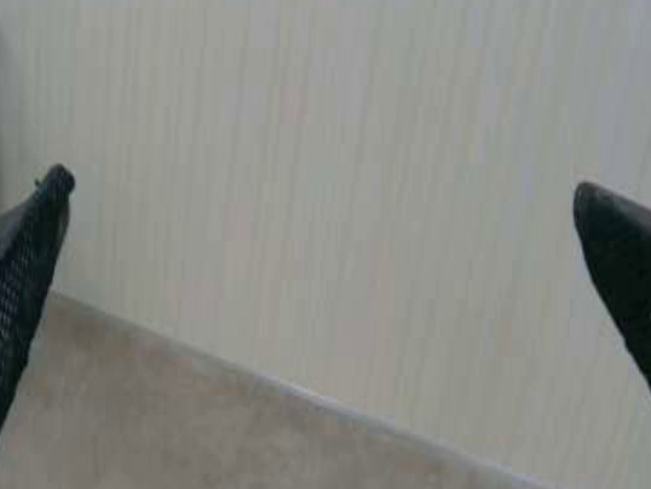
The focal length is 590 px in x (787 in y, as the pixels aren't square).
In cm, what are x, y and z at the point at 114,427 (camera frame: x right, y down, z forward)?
(-29.2, 19.0, 81.4)

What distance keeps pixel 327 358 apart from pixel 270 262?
0.472 feet

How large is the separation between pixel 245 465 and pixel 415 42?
0.487m

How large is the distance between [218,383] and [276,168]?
0.892ft

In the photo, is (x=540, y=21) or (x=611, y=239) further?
(x=540, y=21)

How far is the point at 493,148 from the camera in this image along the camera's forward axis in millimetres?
821

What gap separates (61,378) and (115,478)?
0.190m

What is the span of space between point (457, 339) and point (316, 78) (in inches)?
13.77

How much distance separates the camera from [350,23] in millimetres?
821

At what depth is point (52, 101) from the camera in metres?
0.943

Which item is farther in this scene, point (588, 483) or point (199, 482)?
point (588, 483)

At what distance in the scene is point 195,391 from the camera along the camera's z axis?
3.004 ft

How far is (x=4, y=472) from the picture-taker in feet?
2.344

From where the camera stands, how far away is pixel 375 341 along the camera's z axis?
918mm

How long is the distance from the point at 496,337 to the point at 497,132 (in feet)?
0.724

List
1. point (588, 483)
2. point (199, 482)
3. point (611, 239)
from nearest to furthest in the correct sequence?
point (611, 239), point (199, 482), point (588, 483)

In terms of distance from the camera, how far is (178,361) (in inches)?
37.81

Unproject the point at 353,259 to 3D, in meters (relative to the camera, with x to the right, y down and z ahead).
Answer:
(0.041, 0.016, 0.896)

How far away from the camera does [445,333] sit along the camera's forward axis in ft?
2.926

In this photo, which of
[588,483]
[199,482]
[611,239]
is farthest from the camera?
[588,483]

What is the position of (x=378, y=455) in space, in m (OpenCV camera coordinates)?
(0.075, 0.231, 0.893)

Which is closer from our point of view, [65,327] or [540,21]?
[540,21]

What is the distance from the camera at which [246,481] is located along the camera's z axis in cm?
79.3
